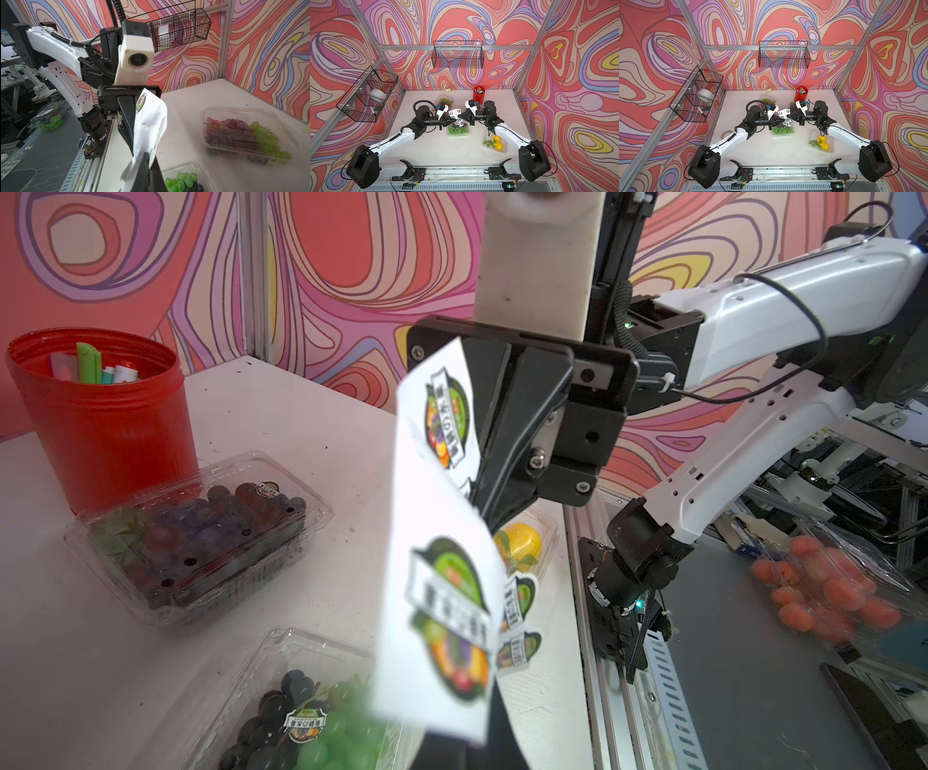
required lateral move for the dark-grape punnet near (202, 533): left
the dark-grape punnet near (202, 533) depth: 28.7cm
